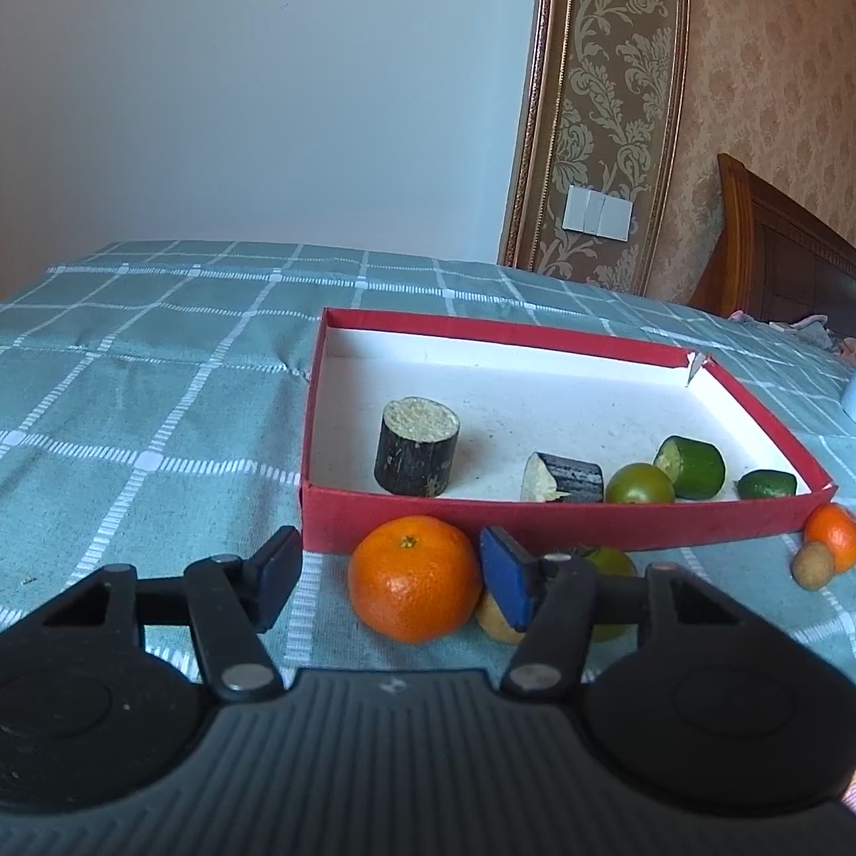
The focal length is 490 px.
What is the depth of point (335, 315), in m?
0.315
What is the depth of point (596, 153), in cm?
76.9
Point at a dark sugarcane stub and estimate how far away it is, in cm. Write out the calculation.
Pixel: (419, 429)
Edge pixels: (379, 441), (454, 453)
Size in the image = √((454 − 379)² + (453 − 441)²) = 76 px
Physical size ≈ 3.1 cm
Depth = focal length × physical size / size in the image = 490 × 3.1 / 76 = 20.0 cm
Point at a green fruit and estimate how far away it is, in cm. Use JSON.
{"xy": [694, 465], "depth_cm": 21.9}
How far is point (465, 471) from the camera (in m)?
0.233
